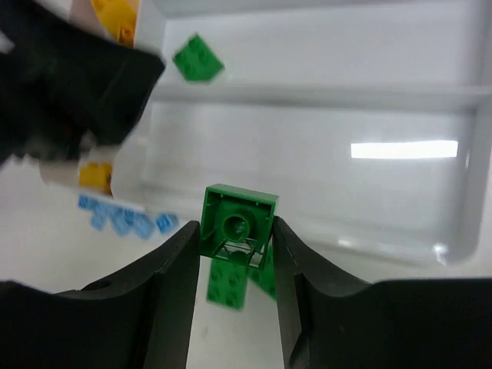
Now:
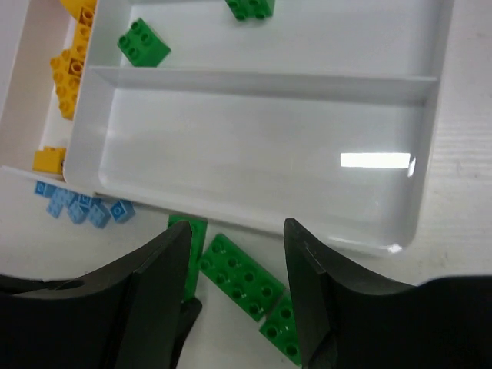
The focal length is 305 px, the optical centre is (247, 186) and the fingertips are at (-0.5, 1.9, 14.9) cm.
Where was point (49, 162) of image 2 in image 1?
[95, 178]
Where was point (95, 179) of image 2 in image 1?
[138, 192]
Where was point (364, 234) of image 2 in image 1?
[413, 242]
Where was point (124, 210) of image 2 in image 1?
[169, 222]
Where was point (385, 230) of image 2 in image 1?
[437, 237]
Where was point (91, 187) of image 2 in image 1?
[135, 201]
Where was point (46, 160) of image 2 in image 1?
[91, 175]
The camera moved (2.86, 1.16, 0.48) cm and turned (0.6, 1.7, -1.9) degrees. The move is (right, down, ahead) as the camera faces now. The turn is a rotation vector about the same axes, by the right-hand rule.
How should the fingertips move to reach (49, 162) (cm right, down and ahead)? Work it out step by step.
Same point in image 1: (95, 178)
Lens distortion: small
With the camera's turn undone = (95, 178) rotated by (-0.6, -1.7, 1.9) degrees = (84, 176)
Parallax in x = 84 - 49 = 35 px
Pixels from centre = 84 - 247 = -163 px
Depth = (focal length · move right - pixels from centre · move ahead) / parallax = (305 · 2.86 - (-163) · 0.48) / 35 = (872.3 - (-78.24)) / 35 = 950.54 / 35 = 27.2 cm
Right of the camera ≈ -17.9 cm
Down from the camera ≈ -2.2 cm
From the fingertips = (right, down, depth) - fingertips = (-17.9, -2.2, 27.2) - (-0.5, 1.9, 14.9) = (-17.4, -4.1, 12.3) cm
Between the fingers? no
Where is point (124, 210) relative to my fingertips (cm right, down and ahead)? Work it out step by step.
Same point in image 1: (169, 222)
Lens distortion: small
With the camera's turn undone = (169, 222) rotated by (-0.6, -1.7, 1.9) degrees = (158, 223)
Parallax in x = 158 - 124 = 34 px
Pixels from centre = 158 - 247 = -89 px
Depth = (focal length · move right - pixels from centre · move ahead) / parallax = (305 · 2.86 - (-89) · 0.48) / 34 = (872.3 - (-42.72)) / 34 = 915.02 / 34 = 26.9 cm
Right of the camera ≈ -11.0 cm
Down from the camera ≈ 2.1 cm
From the fingertips = (right, down, depth) - fingertips = (-11.0, 2.1, 26.9) - (-0.5, 1.9, 14.9) = (-10.5, 0.2, 12.0) cm
Between the fingers? no
